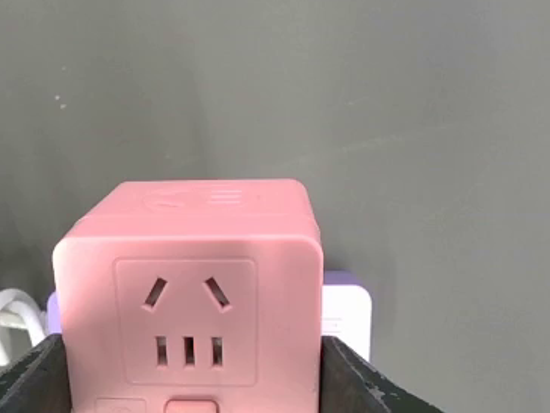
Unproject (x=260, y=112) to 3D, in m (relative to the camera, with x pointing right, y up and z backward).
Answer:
(-0.008, 0.048, -0.312)

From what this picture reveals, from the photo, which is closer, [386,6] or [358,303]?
[358,303]

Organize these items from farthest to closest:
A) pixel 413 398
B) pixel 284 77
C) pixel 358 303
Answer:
pixel 284 77, pixel 358 303, pixel 413 398

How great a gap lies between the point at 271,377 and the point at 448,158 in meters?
0.218

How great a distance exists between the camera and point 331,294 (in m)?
0.290

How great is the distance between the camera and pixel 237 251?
0.410ft

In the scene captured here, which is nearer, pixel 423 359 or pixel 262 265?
pixel 262 265

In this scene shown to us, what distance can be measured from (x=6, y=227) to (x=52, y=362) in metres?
0.219

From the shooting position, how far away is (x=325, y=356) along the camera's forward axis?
5.26 inches

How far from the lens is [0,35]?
0.301 m

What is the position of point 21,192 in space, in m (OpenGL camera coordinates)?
(-0.136, 0.008, -0.308)

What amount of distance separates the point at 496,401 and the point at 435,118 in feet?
0.525

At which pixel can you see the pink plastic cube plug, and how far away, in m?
(189, 322), 0.127 m

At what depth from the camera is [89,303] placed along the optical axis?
12.6cm

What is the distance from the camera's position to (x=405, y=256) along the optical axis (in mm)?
324

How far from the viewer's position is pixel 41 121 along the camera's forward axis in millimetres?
306

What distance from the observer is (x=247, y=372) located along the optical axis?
0.429ft

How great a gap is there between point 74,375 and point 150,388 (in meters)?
0.018
